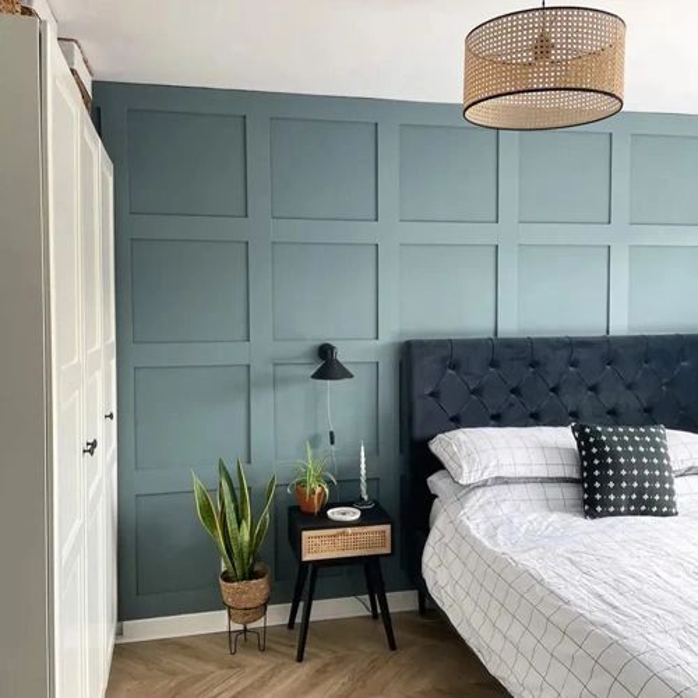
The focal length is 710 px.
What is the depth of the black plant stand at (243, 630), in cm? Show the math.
Edge pixels: (233, 608), (233, 655)
Actual size ~ 19.5 cm
Apparent size = 655 - 608 = 47 px
Depth = focal length * actual size / apparent size = 710 * 19.5 / 47 = 294.6 cm
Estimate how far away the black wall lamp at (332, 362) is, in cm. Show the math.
Edge pixels: (311, 375), (353, 375)
Actual size ~ 17.4 cm
Apparent size = 353 - 311 = 42 px
Depth = focal length * actual size / apparent size = 710 * 17.4 / 42 = 294.1 cm
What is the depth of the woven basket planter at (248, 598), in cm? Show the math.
Edge pixels: (257, 565), (257, 621)
Actual size ~ 22.2 cm
Apparent size = 621 - 565 = 56 px
Depth = focal length * actual size / apparent size = 710 * 22.2 / 56 = 281.5 cm
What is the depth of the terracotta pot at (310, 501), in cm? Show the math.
Edge pixels: (294, 495), (327, 495)
Actual size ~ 13.7 cm
Apparent size = 327 - 294 = 33 px
Depth = focal length * actual size / apparent size = 710 * 13.7 / 33 = 294.8 cm
